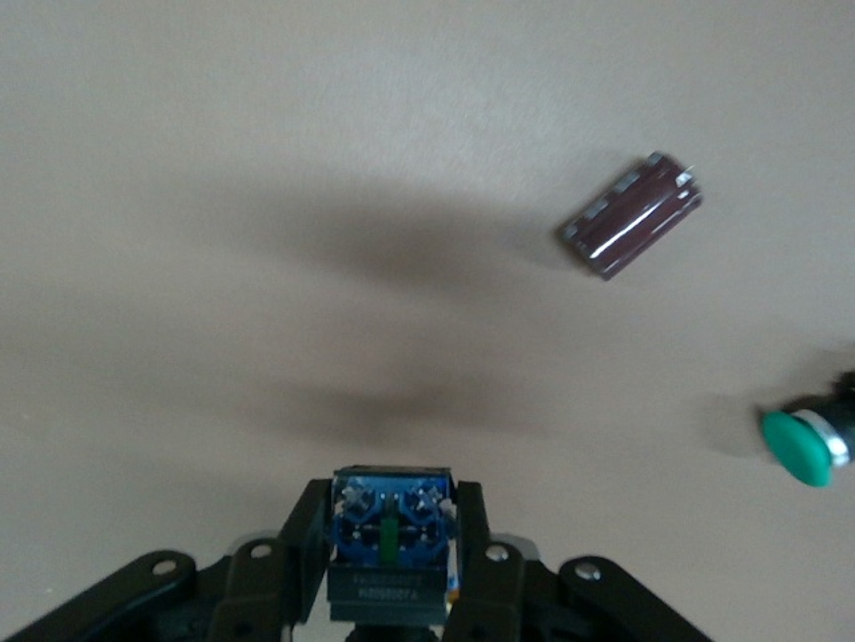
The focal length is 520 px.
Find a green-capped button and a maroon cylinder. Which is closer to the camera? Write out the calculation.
Green-capped button: pixel (802, 448), depth ≈ 23.8 cm
Maroon cylinder: pixel (631, 218), depth ≈ 21.2 cm
Depths: 21.2 < 23.8
Answer: maroon cylinder
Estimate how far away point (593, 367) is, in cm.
25.6
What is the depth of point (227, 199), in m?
0.238
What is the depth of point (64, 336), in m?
0.258
